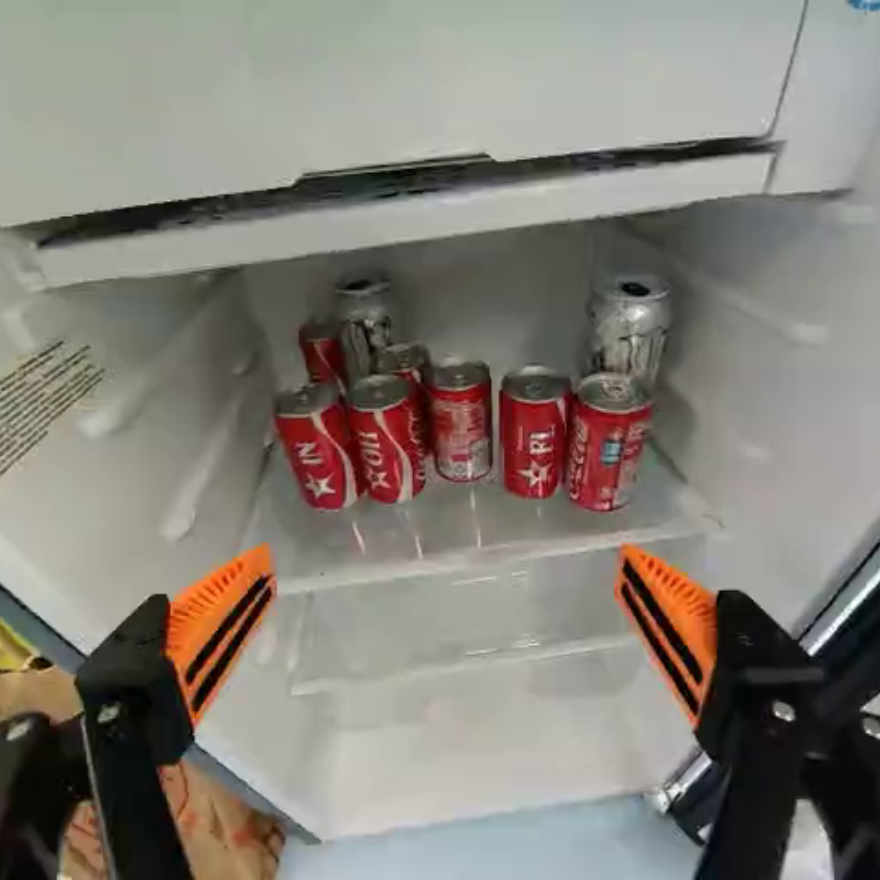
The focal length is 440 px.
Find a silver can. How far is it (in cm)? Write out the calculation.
Position in the image: (629, 307)
Edge pixels: (615, 372), (637, 275)
Size in pixels = sqrt((637 - 615)^2 + (372 - 275)^2) = 99 px
Actual size ≈ 7.8 cm
Depth = focal length * actual size / size in pixels = 440 * 7.8 / 99 = 34.7 cm
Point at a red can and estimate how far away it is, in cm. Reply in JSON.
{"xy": [613, 404], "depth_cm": 31.4}
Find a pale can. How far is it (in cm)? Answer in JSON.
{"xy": [307, 413], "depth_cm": 33.4}
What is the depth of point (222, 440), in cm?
36.2
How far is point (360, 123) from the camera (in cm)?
16.6
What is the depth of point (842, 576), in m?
0.255
